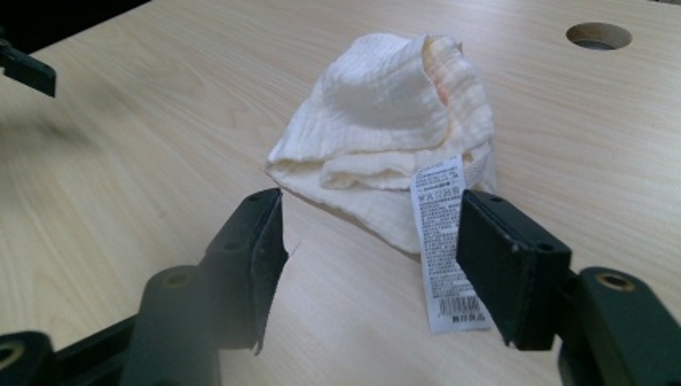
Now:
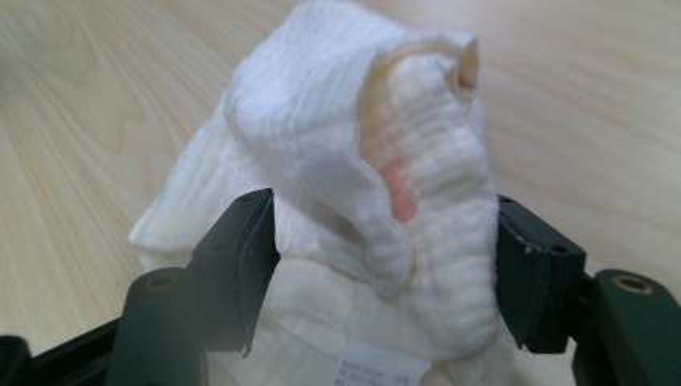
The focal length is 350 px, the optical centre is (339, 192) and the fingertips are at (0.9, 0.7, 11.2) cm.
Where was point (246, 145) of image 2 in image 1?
[339, 104]
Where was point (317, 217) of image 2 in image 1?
[390, 127]
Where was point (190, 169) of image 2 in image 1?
[301, 122]
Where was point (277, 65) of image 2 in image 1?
[356, 61]
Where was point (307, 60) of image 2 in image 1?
[375, 57]
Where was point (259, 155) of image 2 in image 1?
[352, 104]
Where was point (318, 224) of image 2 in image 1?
[391, 130]
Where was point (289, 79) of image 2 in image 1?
[368, 64]
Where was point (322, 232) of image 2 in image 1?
[393, 133]
